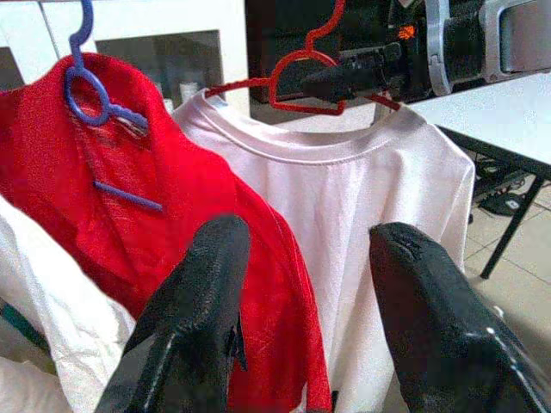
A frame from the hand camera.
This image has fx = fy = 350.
pixel (205, 208) depth (from camera): 248 millimeters
measured depth of pixel (334, 170): 358 millimeters
pixel (399, 83) distance to camera: 284 millimeters
